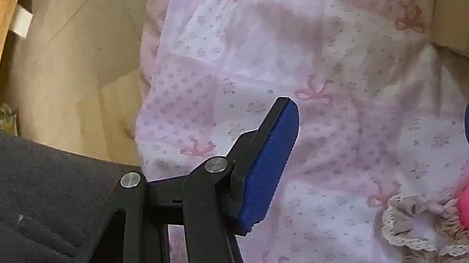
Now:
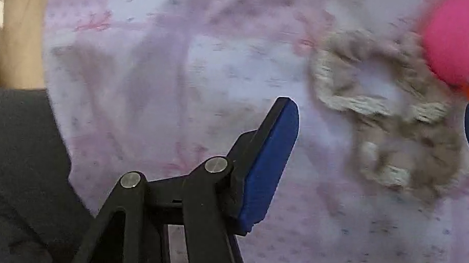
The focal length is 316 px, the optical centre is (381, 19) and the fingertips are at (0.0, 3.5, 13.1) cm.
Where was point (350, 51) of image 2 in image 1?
[410, 209]
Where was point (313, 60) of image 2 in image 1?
[382, 211]
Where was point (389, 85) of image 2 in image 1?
[432, 232]
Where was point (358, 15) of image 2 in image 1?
[416, 184]
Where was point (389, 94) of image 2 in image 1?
[431, 237]
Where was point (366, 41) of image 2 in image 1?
[422, 204]
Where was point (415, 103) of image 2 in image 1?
[448, 244]
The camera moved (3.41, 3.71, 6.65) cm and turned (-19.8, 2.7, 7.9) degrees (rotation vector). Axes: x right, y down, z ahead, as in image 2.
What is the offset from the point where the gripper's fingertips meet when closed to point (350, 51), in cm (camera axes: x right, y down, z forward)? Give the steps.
In image 1: (410, 209)
Lens distortion: too large to triangulate
Estimated depth ~ 13.7 cm
Right of the camera = (x - centre x) * depth / focal length = (350 - 381) * 13.7 / 316 = -1.3 cm
Down from the camera = (y - centre y) * depth / focal length = (51 - 19) * 13.7 / 316 = 1.4 cm
Offset = (right, down, depth) - fingertips = (-1.3, 1.4, 13.7) - (0.0, 3.5, 13.1) = (-1.3, -2.1, 0.6) cm
Is that point where the fingertips would close? no
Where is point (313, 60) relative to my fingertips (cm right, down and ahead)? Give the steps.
In image 1: (382, 211)
Lens distortion: too large to triangulate
Estimated depth ~ 13.8 cm
Right of the camera = (x - centre x) * depth / focal length = (313 - 381) * 13.8 / 316 = -3.0 cm
Down from the camera = (y - centre y) * depth / focal length = (60 - 19) * 13.8 / 316 = 1.8 cm
Offset = (right, down, depth) - fingertips = (-3.0, 1.8, 13.8) - (0.0, 3.5, 13.1) = (-3.0, -1.7, 0.7) cm
Is that point where the fingertips would close? maybe
